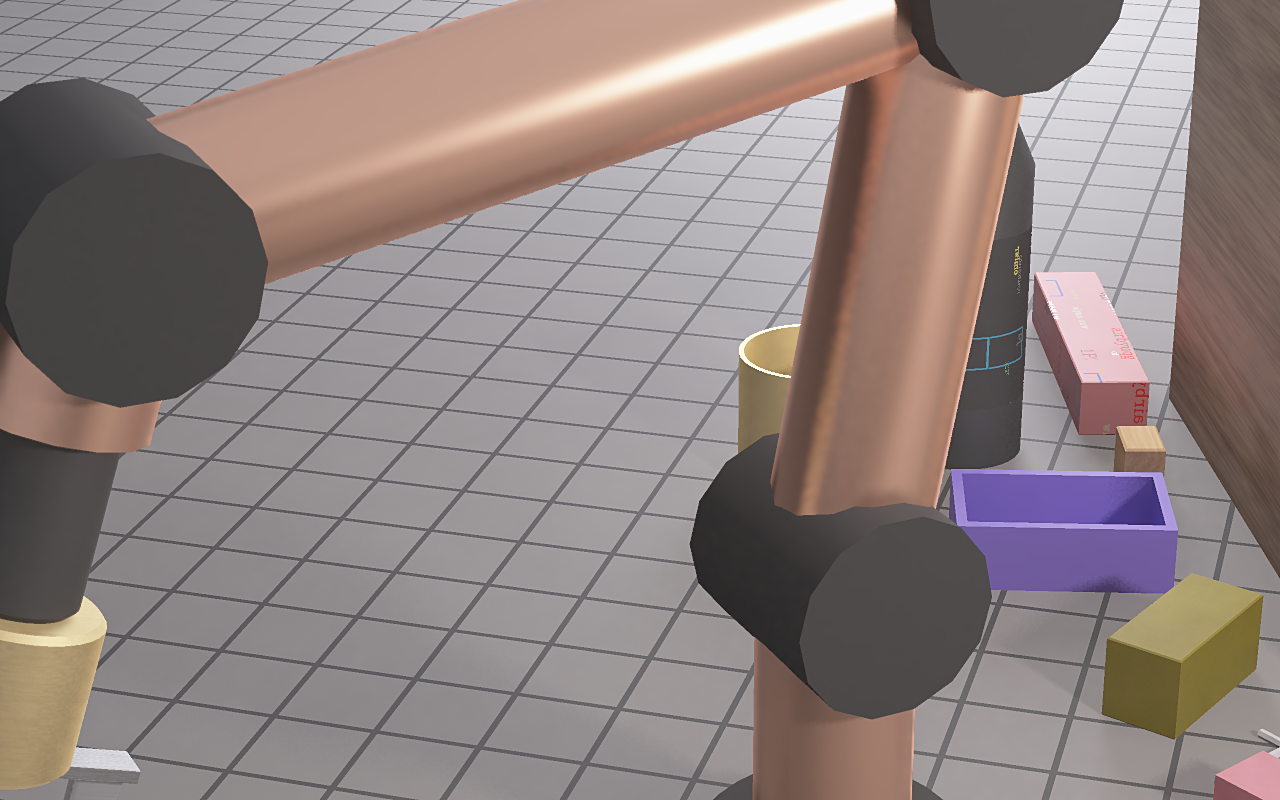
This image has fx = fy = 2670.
Question: From the camera, how far is the tray seen at (x=1069, y=529)?
[A] 83 centimeters
[B] 470 centimeters
[C] 148 centimeters
[D] 264 centimeters
Answer: C

Question: How far into the scene is the box seen at (x=1181, y=655), counting from the camera?
[A] 134 centimeters
[B] 273 centimeters
[C] 558 centimeters
[D] 65 centimeters
Answer: A

Question: Distance of the point at (x=925, y=324) from camera < 200 centimeters?
[A] Yes
[B] No
Answer: A

Question: How far is the box seen at (x=1181, y=655) from the tray seen at (x=1069, y=529)?
[A] 16 centimeters
[B] 27 centimeters
[C] 9 centimeters
[D] 47 centimeters
Answer: A

Question: Calculate the distance from the point at (x=628, y=497) to the point at (x=1134, y=413).
[A] 33 centimeters
[B] 72 centimeters
[C] 15 centimeters
Answer: A

